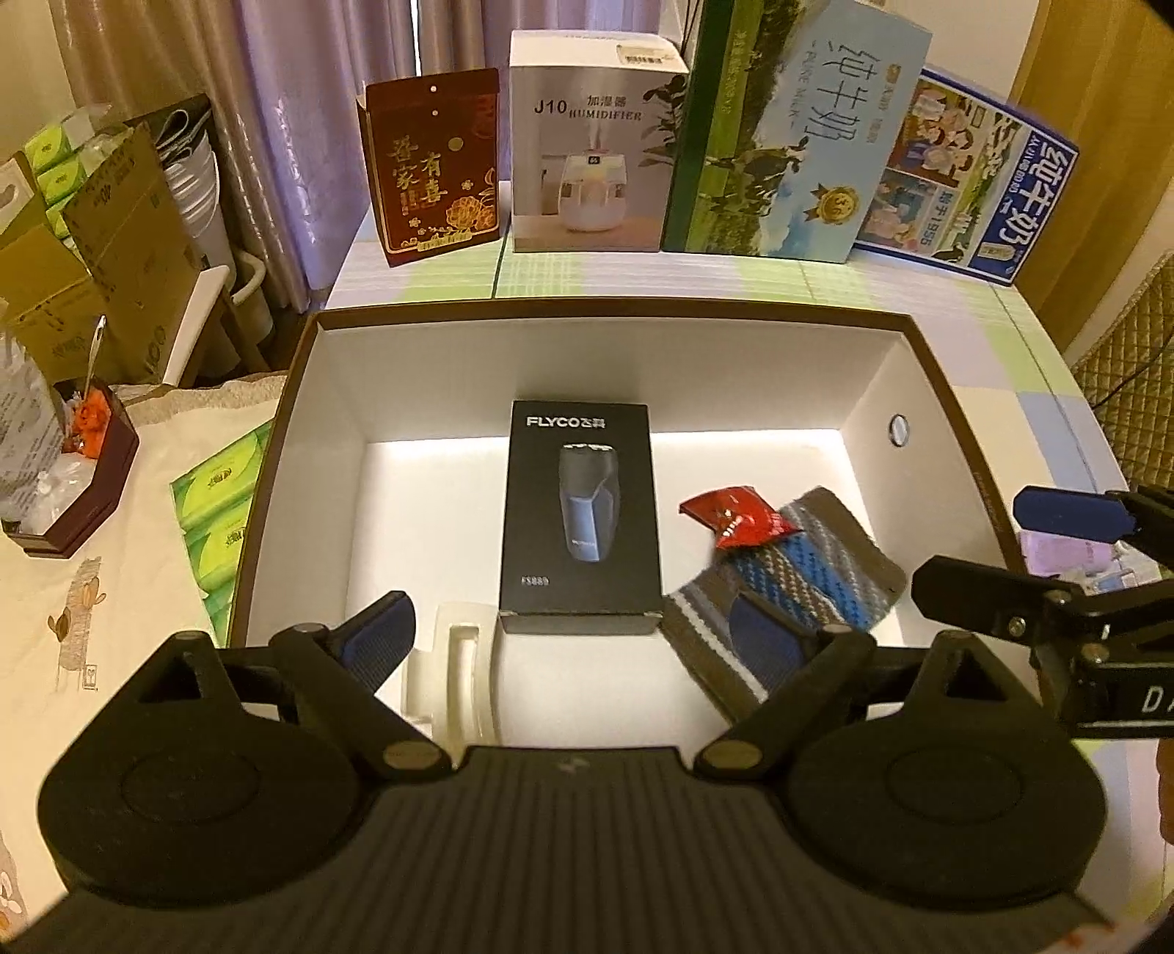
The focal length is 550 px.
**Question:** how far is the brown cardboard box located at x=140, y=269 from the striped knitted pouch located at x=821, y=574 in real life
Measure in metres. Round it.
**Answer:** 1.11 m.

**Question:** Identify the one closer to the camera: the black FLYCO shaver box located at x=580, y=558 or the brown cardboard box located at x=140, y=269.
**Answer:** The black FLYCO shaver box.

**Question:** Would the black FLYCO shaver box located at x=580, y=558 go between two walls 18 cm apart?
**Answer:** Yes.

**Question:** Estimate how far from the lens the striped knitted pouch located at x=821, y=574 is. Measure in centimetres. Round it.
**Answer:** 28 cm.

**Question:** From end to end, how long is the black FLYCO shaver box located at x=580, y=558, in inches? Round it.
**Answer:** 5 in.

